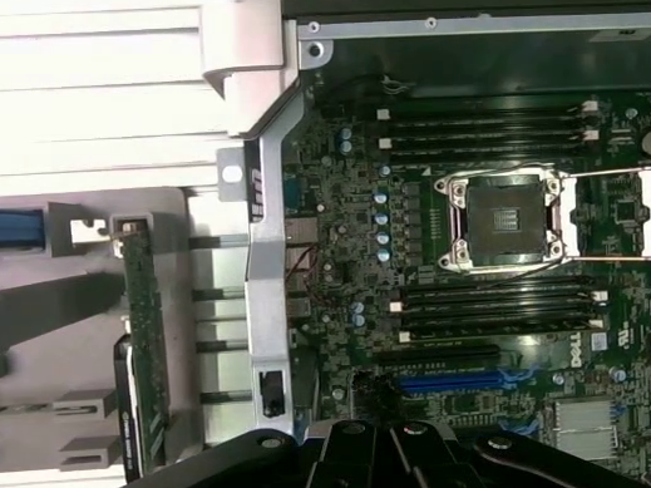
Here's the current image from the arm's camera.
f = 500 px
In this photo, of the spot at x=255, y=235 and the spot at x=355, y=249, the one closer to the camera is the spot at x=255, y=235.
The estimated depth of the spot at x=97, y=469 from the camera is 392 millimeters.
The distance between the lens and the spot at x=418, y=458 is 96 millimeters.
From the lens, the spot at x=321, y=226 is about 359 millimeters away.
